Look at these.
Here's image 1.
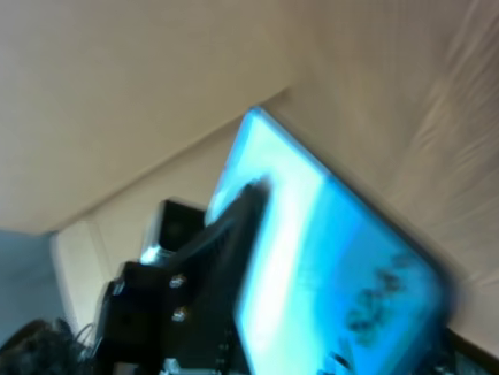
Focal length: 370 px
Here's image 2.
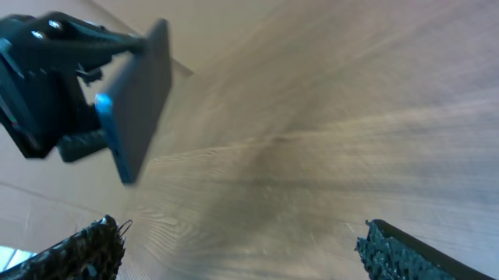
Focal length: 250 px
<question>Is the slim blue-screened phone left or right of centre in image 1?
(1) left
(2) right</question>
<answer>(2)</answer>
